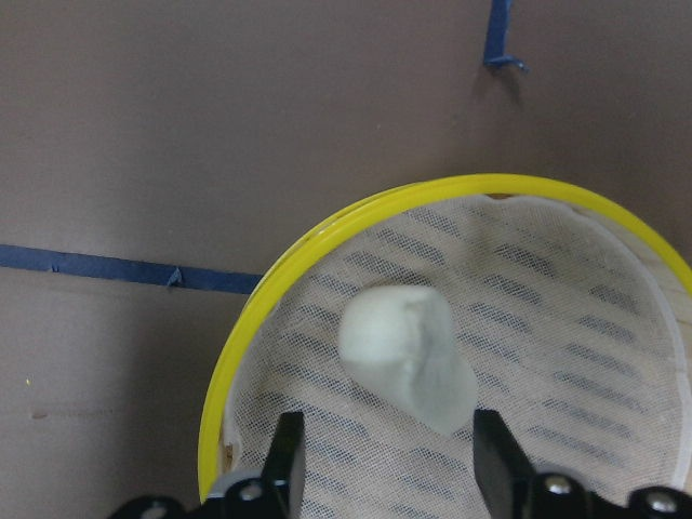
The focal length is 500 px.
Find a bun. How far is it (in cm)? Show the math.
Position in the image: (407, 357)
Opposite edges: (378, 286), (429, 427)
Span in the image = sqrt((429 - 378)**2 + (427 - 286)**2) = 150 px
Actual span ~ 6.7 cm
Distance from the camera = focal length * actual span / span in the image = 500 * 6.7 / 150 = 22.3 cm
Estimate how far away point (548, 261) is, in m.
0.226
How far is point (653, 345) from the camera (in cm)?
23.2
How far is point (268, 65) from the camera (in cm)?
23.5
